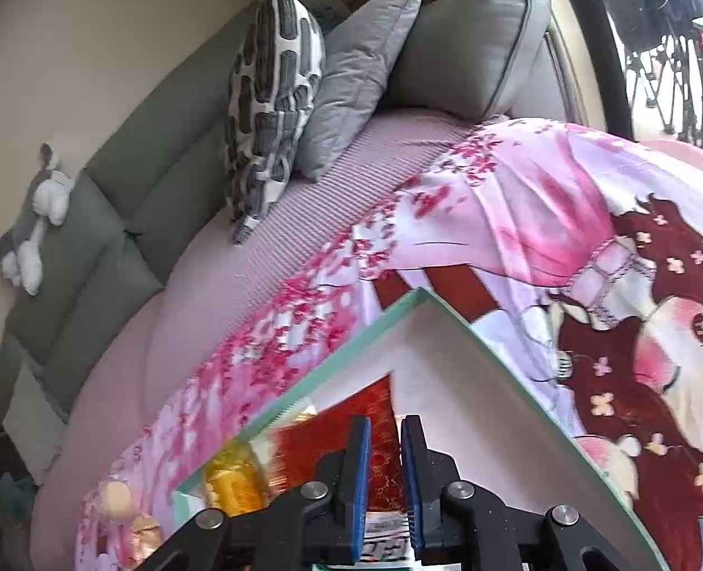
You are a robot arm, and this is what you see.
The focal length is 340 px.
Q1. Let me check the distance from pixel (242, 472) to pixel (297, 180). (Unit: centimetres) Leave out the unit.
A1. 45.7

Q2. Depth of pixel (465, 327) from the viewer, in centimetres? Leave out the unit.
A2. 19.3

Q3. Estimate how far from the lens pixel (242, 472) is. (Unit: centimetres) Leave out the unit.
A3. 21.8

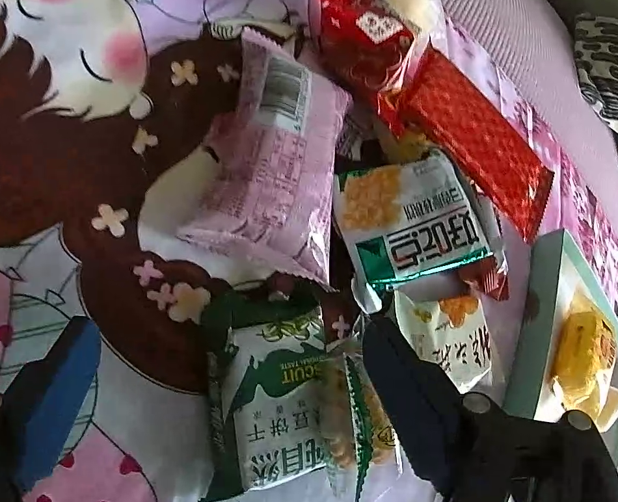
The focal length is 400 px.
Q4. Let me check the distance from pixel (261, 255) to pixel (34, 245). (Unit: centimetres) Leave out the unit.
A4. 8.5

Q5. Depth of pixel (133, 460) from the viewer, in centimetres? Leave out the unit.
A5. 12.2

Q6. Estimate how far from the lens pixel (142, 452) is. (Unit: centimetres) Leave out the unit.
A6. 12.4

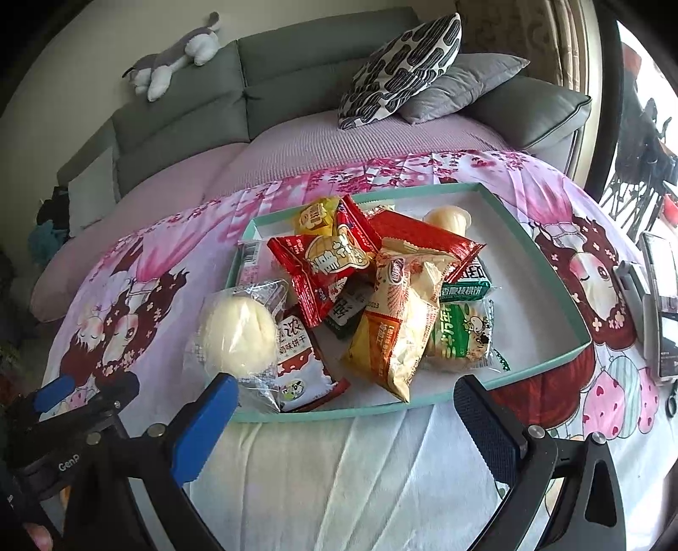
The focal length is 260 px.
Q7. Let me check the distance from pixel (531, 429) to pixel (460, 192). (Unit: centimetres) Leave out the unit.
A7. 29.5

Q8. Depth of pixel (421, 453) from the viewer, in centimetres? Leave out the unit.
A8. 14.3

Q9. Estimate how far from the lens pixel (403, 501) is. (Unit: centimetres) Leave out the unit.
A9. 12.5

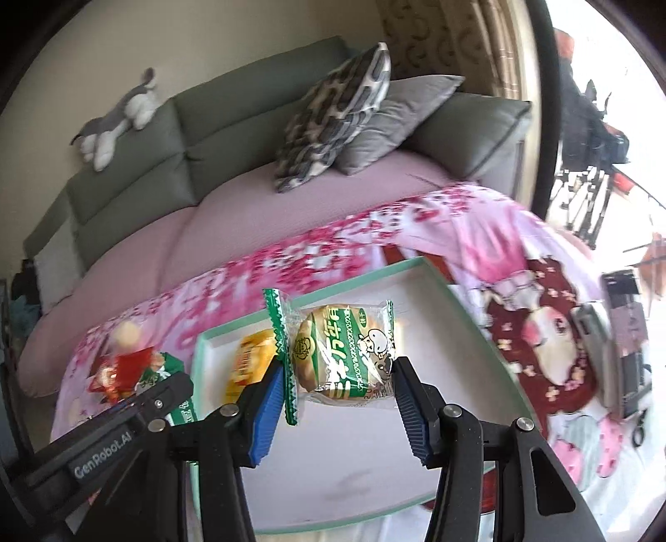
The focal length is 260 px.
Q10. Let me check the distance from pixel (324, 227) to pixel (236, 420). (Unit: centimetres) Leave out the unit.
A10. 40.2

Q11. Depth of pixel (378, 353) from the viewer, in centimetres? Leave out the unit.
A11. 11.7

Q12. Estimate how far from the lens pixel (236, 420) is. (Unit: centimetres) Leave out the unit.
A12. 7.1

